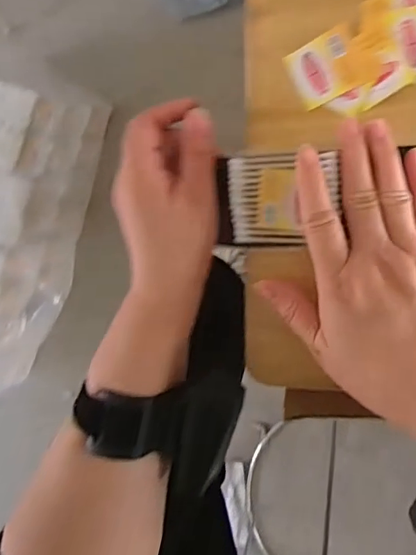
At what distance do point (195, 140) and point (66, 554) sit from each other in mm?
247

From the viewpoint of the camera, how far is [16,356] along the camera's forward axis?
0.819 m

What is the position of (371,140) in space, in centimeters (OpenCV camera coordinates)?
(9.7, -8.1, 26.8)

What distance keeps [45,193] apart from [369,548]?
0.790 meters

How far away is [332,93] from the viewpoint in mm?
285

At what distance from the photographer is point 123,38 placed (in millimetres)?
963

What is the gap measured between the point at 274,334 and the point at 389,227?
0.358 feet

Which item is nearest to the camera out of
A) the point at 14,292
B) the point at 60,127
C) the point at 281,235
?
the point at 281,235

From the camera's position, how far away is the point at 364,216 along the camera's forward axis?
0.271m

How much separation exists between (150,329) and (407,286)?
0.511 feet

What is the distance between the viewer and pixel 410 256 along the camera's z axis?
0.265m

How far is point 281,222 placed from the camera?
0.314m

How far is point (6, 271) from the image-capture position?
0.792 m

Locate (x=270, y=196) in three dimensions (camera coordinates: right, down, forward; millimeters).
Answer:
(41, -53, 310)

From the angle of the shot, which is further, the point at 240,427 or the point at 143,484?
the point at 240,427

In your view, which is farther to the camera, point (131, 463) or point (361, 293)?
point (131, 463)

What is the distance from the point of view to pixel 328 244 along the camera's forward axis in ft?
0.898

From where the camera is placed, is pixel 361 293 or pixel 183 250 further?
pixel 183 250

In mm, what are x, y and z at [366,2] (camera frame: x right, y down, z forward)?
(97, -169, 262)

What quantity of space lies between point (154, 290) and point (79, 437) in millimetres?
96

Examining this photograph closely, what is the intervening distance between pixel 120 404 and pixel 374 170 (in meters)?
0.205

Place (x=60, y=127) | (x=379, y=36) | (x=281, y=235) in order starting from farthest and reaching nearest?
(x=60, y=127), (x=281, y=235), (x=379, y=36)

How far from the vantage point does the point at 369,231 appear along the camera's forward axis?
0.887ft
